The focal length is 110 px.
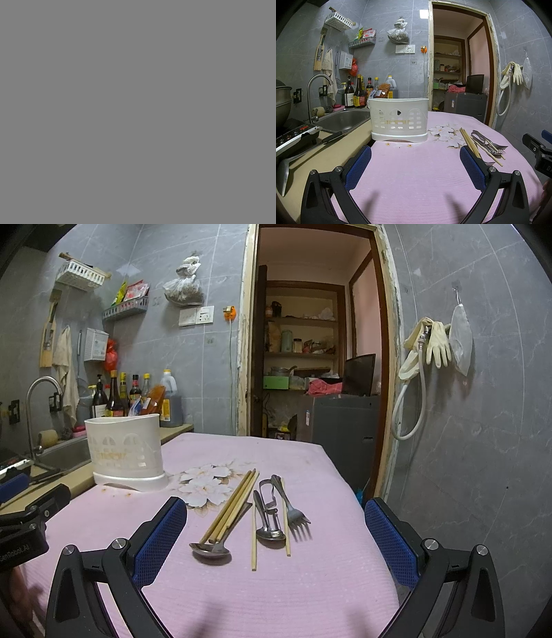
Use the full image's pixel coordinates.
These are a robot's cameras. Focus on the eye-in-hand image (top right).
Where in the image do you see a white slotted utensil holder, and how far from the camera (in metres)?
(399,119), 0.298 metres

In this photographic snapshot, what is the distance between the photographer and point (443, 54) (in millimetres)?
1880

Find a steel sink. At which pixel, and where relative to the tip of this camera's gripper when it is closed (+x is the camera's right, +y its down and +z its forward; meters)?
(345,119), offset (-0.518, -0.013, 0.540)

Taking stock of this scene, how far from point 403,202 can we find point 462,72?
230.3cm

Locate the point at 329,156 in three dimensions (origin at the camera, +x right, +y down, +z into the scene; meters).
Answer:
(-0.218, 0.102, 0.192)

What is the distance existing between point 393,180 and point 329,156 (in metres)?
0.182

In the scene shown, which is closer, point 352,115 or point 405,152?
point 405,152

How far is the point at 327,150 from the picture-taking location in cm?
20.8

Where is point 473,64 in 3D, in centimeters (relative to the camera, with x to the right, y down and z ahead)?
(108.7, -95.2, 155.7)

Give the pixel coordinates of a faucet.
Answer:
(309, 97)

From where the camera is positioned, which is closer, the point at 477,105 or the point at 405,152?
the point at 405,152

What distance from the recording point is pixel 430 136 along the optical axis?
0.356 metres

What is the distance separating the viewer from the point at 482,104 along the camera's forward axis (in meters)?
1.240

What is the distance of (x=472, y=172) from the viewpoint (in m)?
0.074

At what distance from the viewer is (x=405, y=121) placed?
301 millimetres

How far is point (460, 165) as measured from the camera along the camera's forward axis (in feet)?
0.680

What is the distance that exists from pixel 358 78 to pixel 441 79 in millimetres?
1697

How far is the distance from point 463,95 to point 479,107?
304mm

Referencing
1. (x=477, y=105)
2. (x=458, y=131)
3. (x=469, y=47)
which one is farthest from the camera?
(x=469, y=47)

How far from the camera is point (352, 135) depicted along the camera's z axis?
1.044ft

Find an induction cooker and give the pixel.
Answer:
(295, 134)
